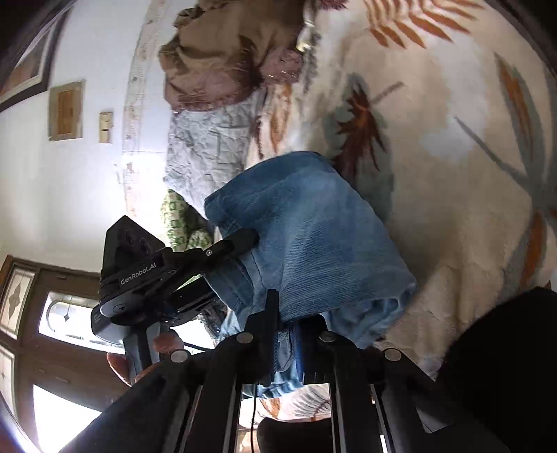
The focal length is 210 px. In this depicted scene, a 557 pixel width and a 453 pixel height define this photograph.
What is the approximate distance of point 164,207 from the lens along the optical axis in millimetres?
938

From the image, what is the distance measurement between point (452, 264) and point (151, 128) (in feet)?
3.667

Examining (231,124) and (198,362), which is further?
(231,124)

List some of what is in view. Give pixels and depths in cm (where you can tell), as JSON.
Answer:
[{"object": "window door", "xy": [41, 331]}, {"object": "pants", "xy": [313, 237], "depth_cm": 12.2}, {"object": "quilted grey cover", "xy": [205, 146], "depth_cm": 51.3}, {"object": "blanket", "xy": [453, 174], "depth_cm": 8.8}]

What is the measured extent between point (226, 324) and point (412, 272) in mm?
383

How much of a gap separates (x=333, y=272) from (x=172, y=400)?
0.092m

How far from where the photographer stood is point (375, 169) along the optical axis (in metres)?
0.145

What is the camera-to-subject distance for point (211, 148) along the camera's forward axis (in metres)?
0.507

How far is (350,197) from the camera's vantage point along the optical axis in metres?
0.136

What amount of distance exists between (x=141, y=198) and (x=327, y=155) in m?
1.165

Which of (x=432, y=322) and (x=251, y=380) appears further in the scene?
(x=432, y=322)

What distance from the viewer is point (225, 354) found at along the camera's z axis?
0.069m

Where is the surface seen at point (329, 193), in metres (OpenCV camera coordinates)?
(0.032, -0.031, 0.140)

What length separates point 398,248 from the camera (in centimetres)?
12.5

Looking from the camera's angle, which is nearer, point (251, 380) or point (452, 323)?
point (251, 380)

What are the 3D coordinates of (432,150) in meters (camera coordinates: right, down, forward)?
(0.091, -0.053, 0.098)

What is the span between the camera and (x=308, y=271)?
0.111 metres

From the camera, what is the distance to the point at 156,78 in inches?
24.26
